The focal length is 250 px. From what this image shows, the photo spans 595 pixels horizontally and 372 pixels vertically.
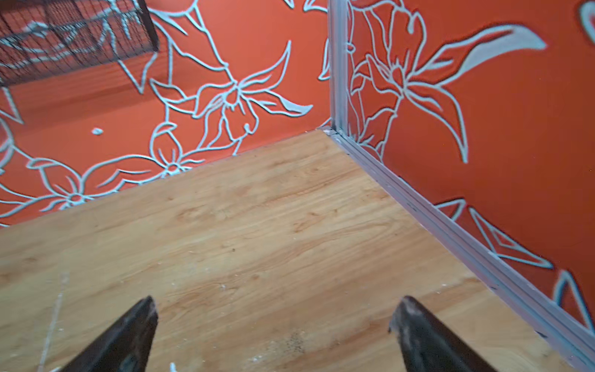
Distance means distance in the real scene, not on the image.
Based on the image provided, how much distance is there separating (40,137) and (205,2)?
437 millimetres

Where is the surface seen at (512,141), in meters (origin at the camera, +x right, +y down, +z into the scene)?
(0.265, -0.053, 0.334)

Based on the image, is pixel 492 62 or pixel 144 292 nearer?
pixel 492 62

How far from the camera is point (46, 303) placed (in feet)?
1.190

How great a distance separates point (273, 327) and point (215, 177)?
1.127ft

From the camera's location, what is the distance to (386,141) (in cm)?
56.7

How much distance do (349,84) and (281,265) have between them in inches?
18.12

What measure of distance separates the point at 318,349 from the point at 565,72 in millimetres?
366

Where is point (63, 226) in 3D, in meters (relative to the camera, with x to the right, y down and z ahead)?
(-0.492, 0.079, 0.491)

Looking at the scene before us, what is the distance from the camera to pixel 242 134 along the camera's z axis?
640 millimetres

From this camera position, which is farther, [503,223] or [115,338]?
[503,223]

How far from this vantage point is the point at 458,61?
1.173 feet

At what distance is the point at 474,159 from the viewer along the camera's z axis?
0.389 metres

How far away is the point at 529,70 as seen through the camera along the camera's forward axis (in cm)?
29.1

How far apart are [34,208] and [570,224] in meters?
0.948

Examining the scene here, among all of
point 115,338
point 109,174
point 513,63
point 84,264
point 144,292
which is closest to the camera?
point 115,338

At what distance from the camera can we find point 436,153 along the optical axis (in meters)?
0.449

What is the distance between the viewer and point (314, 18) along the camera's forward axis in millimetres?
562

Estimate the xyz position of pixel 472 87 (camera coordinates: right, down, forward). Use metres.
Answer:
(0.234, -0.127, 0.353)

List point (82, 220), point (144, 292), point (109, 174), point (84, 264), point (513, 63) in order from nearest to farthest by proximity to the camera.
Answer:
1. point (513, 63)
2. point (144, 292)
3. point (84, 264)
4. point (82, 220)
5. point (109, 174)

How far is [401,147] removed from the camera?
0.527 metres

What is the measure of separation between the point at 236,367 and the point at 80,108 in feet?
1.801
